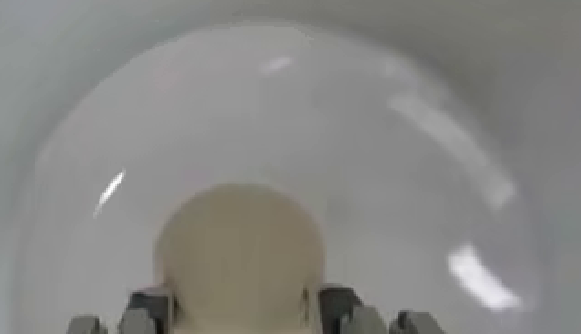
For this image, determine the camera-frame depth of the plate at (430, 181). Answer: 37.8 cm
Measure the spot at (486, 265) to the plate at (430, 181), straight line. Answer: 6.3 cm
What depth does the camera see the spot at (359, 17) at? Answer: 38.3 cm
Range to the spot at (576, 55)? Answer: 40.3 cm
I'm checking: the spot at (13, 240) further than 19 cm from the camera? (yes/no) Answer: Yes
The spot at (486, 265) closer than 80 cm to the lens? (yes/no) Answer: Yes
